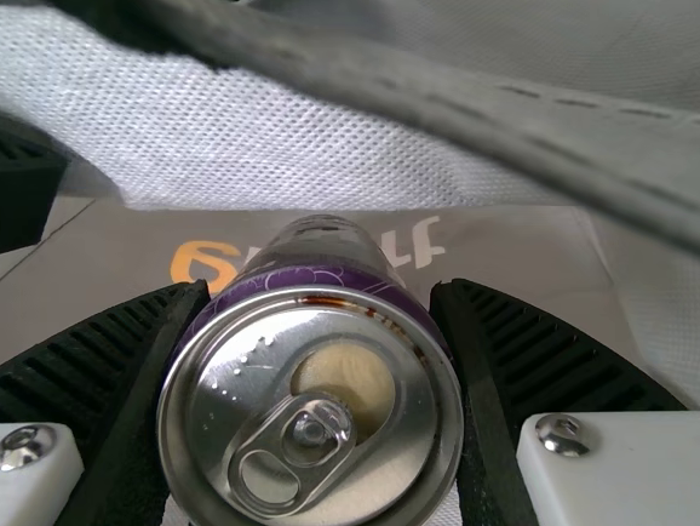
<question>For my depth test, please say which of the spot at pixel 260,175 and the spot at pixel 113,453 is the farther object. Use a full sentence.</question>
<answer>Out of the spot at pixel 260,175 and the spot at pixel 113,453, the one further from the camera is the spot at pixel 260,175.</answer>
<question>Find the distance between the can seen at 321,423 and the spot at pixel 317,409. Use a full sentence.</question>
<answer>Taking depth into account, the can seen at 321,423 and the spot at pixel 317,409 are 0.003 m apart.</answer>
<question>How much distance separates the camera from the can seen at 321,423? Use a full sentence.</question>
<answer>The can seen at 321,423 appears at a camera distance of 0.082 m.</answer>
